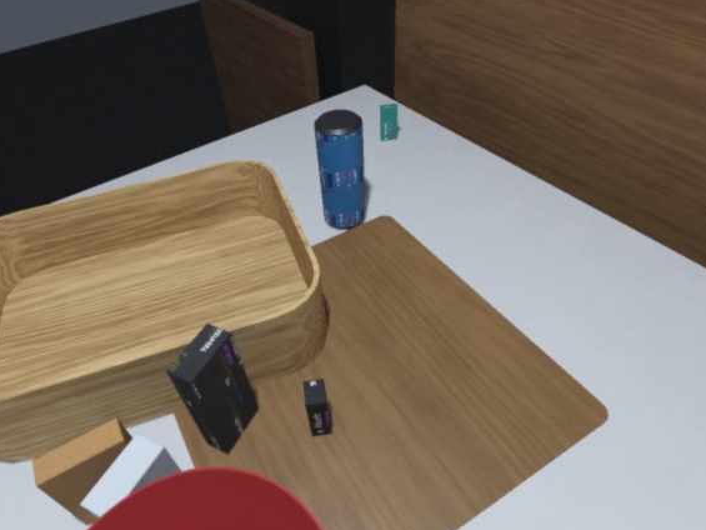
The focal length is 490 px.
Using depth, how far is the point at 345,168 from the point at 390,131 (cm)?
23.2
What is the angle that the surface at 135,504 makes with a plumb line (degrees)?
25
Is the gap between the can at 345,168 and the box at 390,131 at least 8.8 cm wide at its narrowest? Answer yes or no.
Yes.
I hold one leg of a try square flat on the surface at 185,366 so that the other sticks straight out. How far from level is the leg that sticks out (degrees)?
90
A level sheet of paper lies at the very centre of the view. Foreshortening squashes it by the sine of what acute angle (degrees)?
44
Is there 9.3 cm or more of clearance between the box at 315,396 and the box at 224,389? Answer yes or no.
No.
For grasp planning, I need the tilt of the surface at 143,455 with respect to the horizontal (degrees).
0
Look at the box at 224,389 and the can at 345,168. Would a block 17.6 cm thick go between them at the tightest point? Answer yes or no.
Yes.
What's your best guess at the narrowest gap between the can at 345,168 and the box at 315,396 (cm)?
24.6
